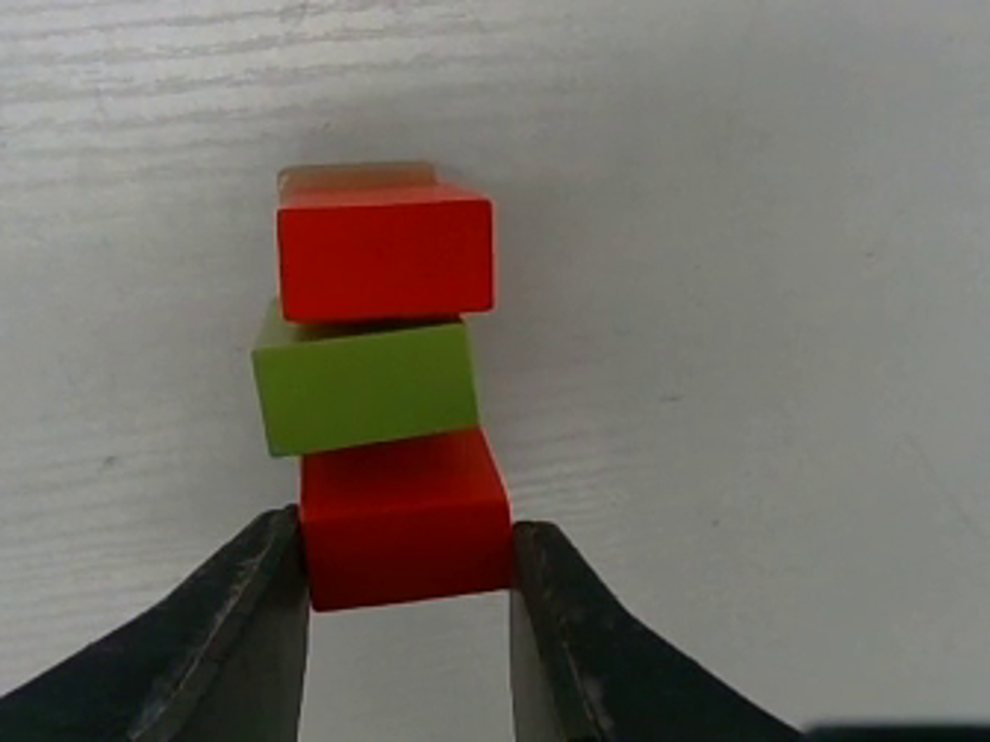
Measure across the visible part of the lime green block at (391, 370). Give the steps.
Actual size ~ 2.5 cm
Opposite edges: (258, 388), (471, 360)
Size in pixels = sqrt((471 - 258)**2 + (388 - 360)**2) = 215 px
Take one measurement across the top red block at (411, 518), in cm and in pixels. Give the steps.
Actual size ~ 2.5 cm
Opposite edges: (305, 534), (509, 505)
Size in pixels = sqrt((509 - 305)**2 + (534 - 505)**2) = 206 px
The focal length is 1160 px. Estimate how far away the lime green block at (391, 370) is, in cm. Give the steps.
Depth = focal length * actual size / size in pixels = 1160 * 2.5 / 215 = 13.5 cm
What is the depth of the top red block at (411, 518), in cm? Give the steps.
Depth = focal length * actual size / size in pixels = 1160 * 2.5 / 206 = 14.1 cm
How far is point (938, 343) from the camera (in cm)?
21.5
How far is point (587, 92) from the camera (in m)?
0.199
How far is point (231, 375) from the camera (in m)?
0.205
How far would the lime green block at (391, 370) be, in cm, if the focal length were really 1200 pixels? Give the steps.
Depth = focal length * actual size / size in pixels = 1200 * 2.5 / 215 = 14.0 cm
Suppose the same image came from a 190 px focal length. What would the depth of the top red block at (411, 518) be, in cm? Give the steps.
Depth = focal length * actual size / size in pixels = 190 * 2.5 / 206 = 2.3 cm
